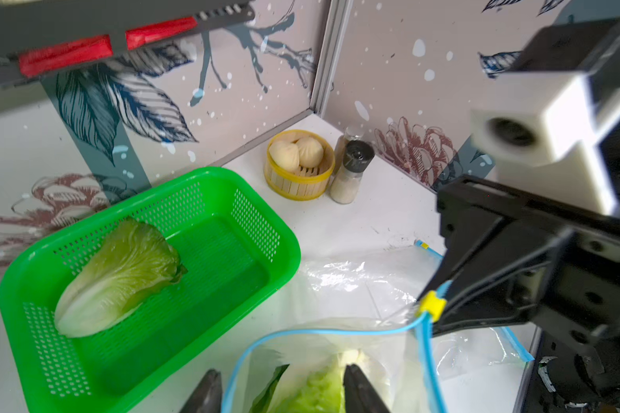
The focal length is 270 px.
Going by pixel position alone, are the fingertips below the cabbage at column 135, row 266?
yes
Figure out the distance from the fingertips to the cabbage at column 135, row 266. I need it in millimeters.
359
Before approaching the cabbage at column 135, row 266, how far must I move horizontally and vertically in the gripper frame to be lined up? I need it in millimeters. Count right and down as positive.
[-210, 134]
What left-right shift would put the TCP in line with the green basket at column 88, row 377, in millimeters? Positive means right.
-266
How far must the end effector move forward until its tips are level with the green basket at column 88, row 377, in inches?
7.0
